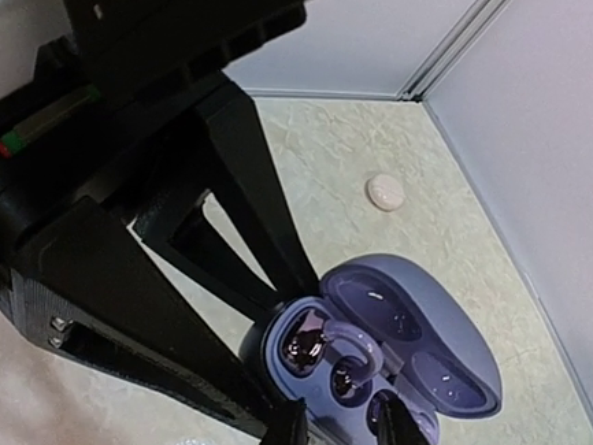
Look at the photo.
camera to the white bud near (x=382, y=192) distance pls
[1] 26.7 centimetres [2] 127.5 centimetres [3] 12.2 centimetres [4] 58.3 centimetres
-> [4]
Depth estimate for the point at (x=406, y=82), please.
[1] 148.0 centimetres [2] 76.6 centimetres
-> [2]
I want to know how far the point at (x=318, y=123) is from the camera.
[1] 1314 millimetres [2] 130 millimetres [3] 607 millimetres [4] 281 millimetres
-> [3]
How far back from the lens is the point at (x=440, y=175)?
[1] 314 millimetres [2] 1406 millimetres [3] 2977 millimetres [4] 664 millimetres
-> [4]
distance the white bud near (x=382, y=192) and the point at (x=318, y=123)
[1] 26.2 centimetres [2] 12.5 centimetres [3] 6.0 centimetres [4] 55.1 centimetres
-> [2]
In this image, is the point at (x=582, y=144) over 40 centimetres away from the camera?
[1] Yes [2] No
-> [1]
